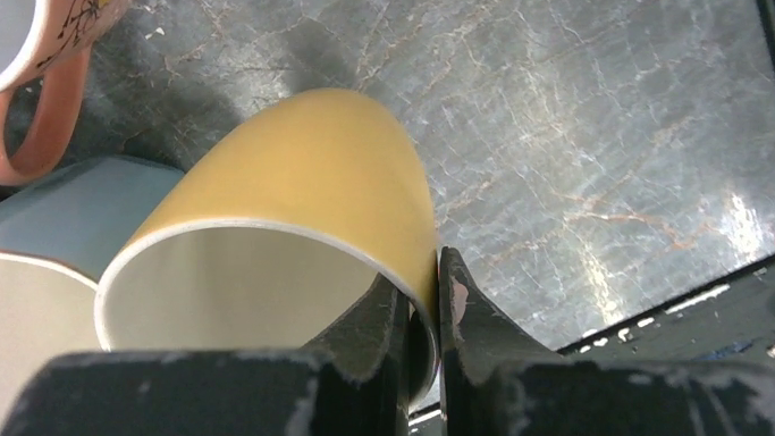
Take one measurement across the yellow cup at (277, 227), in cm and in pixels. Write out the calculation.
Physical size ~ 6.5 cm
Edges: (157, 208), (436, 253)
Apparent size = sqrt((436 - 157)**2 + (253 - 208)**2) = 283 px
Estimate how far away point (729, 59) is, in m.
0.264
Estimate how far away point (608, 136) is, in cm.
27.5
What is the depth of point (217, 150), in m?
0.127
